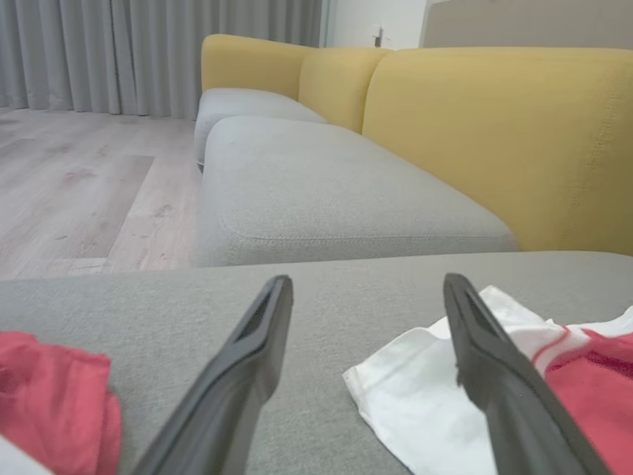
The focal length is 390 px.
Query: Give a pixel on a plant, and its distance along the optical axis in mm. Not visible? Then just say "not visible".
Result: not visible
Query: Determine whether point 109,5 is positioned at a distance of less than 2000 mm from the camera. Return a boolean.
Result: false
